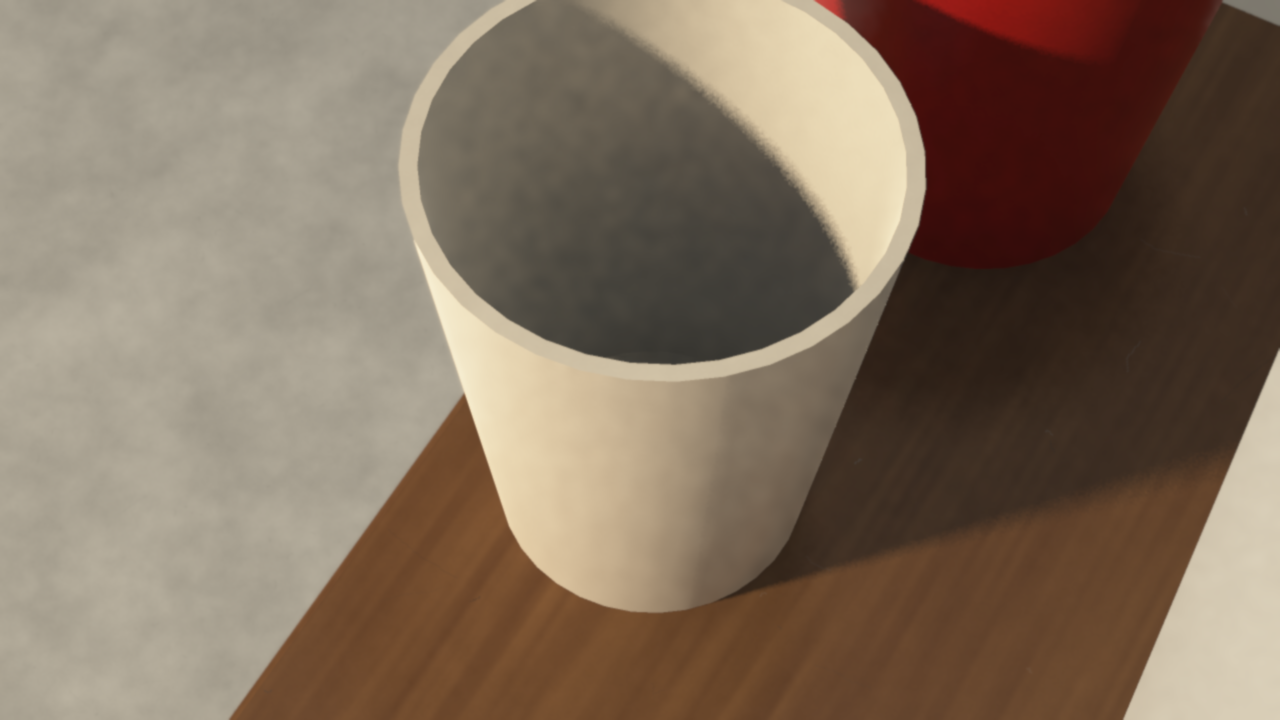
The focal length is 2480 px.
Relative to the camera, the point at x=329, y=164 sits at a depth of 157.1 cm.
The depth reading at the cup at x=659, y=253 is 46.9 cm.
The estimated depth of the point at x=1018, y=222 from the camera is 49.0 cm.
